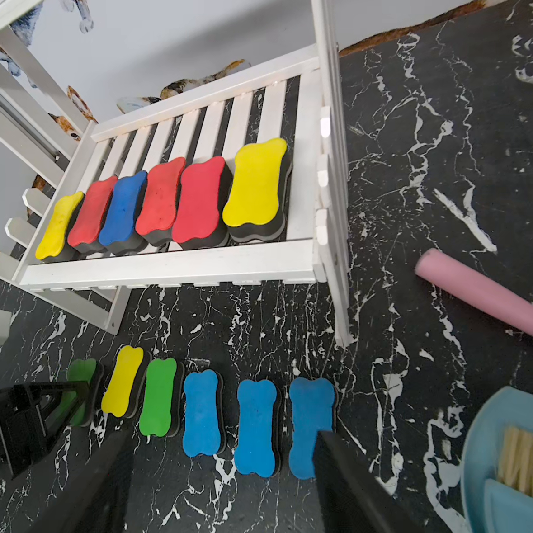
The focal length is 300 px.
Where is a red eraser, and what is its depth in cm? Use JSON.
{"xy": [93, 210], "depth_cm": 27.6}
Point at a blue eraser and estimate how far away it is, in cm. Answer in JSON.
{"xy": [313, 395], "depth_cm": 25.6}
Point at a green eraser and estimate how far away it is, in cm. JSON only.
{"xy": [160, 423], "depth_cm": 30.5}
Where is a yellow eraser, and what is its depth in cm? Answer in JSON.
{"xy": [124, 389], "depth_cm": 34.1}
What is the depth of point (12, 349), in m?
0.491
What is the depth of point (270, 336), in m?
0.317
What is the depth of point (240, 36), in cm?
49.9
